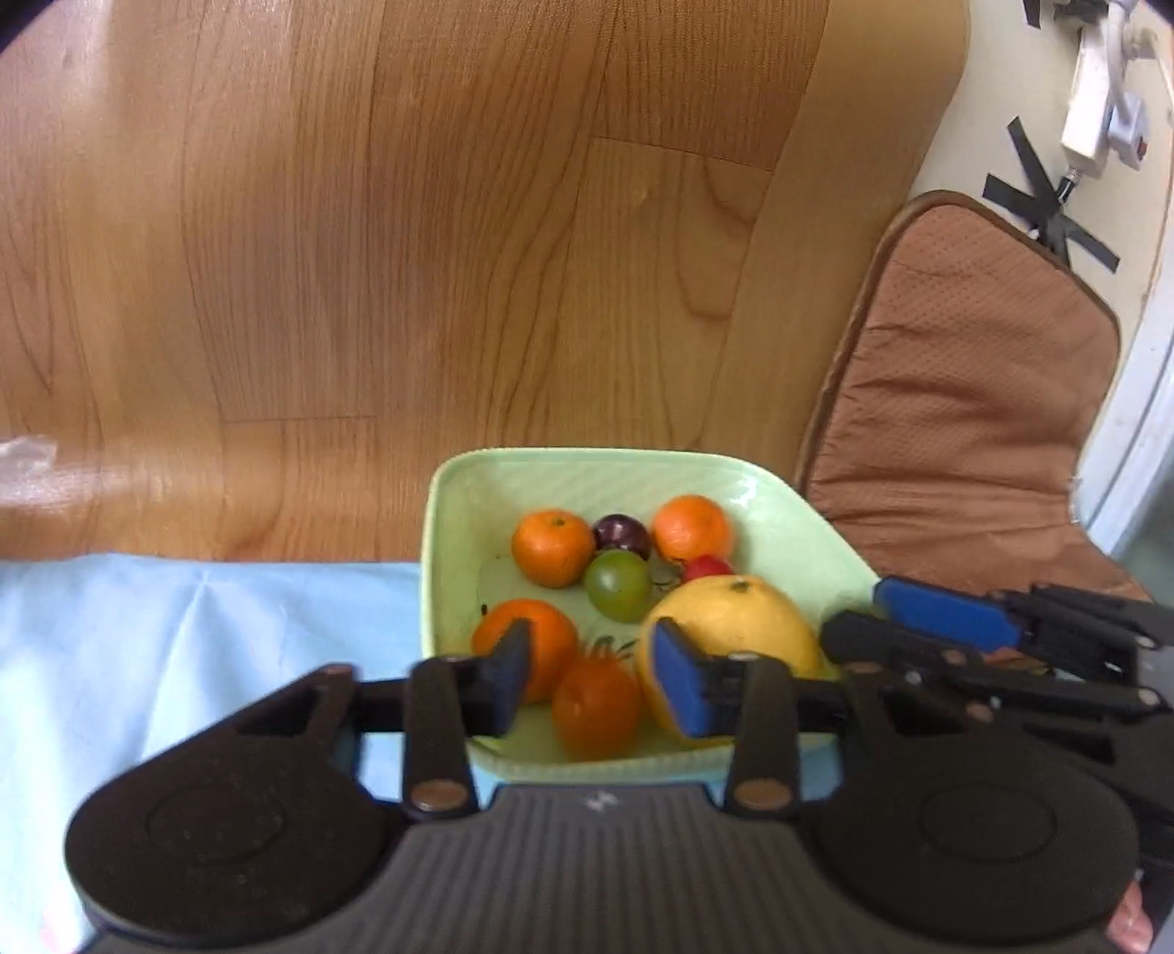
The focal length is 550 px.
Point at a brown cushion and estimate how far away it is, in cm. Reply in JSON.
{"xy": [972, 372], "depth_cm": 29.2}
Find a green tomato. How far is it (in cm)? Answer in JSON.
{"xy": [617, 581], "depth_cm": 22.8}
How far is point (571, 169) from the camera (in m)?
0.197
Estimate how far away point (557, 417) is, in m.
0.280
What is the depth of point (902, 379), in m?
0.287
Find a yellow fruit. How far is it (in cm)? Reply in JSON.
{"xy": [727, 614], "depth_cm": 16.2}
